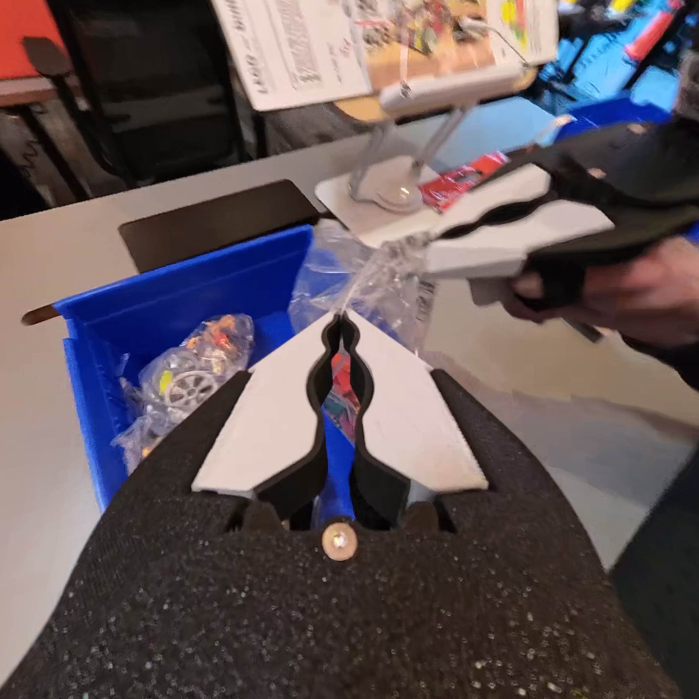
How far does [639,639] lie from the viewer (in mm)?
241

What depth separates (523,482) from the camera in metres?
0.065

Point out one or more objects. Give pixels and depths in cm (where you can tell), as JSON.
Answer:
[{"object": "white stand", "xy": [383, 192], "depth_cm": 48.5}, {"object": "clear plastic bag", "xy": [362, 279]}, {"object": "open booklet", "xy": [336, 38], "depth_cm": 26.9}, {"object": "blue bin", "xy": [186, 271], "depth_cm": 25.7}, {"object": "red packet", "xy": [459, 185]}]

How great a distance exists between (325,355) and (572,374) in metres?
0.389

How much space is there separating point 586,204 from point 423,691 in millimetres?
195

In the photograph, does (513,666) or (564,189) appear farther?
(564,189)

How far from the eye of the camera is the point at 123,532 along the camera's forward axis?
5.6 cm

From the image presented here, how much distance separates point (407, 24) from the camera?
0.978ft

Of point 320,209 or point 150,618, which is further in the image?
point 320,209

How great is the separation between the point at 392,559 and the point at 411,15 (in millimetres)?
444

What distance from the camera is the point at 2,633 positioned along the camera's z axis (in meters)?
0.210

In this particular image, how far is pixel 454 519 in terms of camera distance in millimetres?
59

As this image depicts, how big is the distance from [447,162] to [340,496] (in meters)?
0.595

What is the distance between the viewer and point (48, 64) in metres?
0.889

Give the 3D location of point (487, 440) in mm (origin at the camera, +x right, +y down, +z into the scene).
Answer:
(33, 21, 74)

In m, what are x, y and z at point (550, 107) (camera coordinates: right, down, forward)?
(1.922, -2.330, 2.932)

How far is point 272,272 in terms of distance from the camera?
0.312 metres
